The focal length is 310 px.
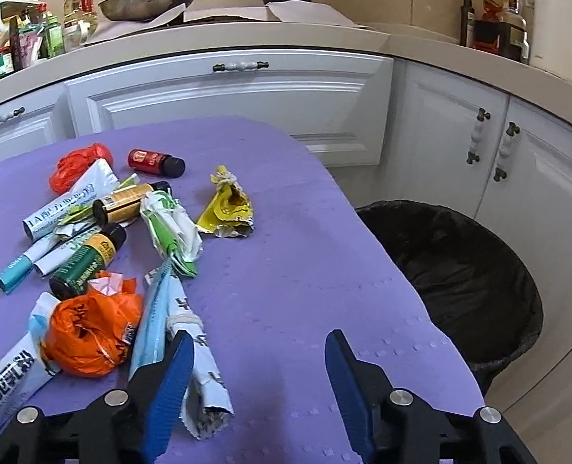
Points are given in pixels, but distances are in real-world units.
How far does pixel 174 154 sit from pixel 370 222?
0.271 m

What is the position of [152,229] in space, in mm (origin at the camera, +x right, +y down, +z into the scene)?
(-86, -3, 192)

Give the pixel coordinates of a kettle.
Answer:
(565, 29)

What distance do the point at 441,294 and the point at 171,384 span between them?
424 mm

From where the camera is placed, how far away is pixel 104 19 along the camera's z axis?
2.263ft

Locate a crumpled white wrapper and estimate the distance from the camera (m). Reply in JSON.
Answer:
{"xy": [206, 379], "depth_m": 0.108}

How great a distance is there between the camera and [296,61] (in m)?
0.643

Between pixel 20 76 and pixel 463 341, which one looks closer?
pixel 463 341

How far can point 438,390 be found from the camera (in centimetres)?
12.7

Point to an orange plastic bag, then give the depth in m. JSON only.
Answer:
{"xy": [92, 331], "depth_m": 0.118}

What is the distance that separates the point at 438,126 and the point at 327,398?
2.279 feet

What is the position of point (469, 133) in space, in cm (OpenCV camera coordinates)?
(38.5, -21.1, 55.2)

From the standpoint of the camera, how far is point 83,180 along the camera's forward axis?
245 millimetres

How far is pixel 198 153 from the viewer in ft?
1.167

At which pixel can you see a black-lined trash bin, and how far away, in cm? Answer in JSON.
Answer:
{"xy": [458, 278], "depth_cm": 41.0}

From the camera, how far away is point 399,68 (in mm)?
708

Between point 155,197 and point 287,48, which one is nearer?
point 155,197

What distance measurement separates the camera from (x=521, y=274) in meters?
0.317

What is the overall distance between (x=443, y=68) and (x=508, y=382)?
2.245 feet

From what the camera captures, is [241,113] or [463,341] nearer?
[463,341]

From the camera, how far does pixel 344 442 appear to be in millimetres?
110
